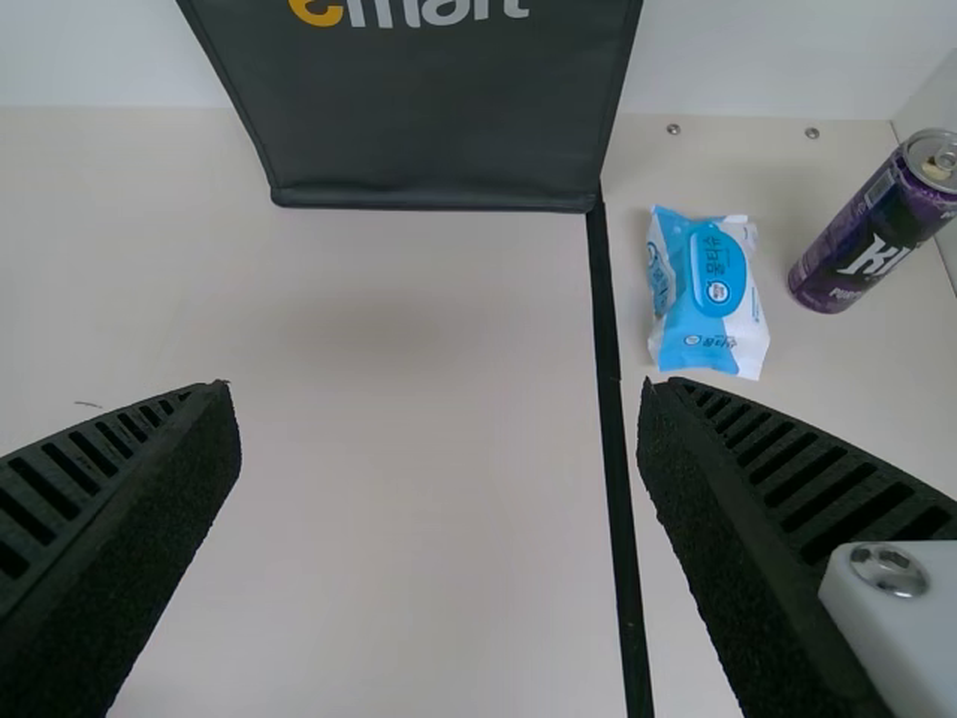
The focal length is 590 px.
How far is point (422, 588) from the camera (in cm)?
39.9
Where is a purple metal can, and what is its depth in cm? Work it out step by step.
Location: (875, 225)
Edge pixels: (854, 196), (913, 249)
Size in pixels = √((913 - 854)² + (249 - 196)²) = 79 px
Actual size ≈ 5.4 cm
Distance = focal length × actual size / size in pixels = 590 × 5.4 / 79 = 40.3 cm
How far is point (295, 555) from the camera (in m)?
0.407
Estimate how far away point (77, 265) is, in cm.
50.5
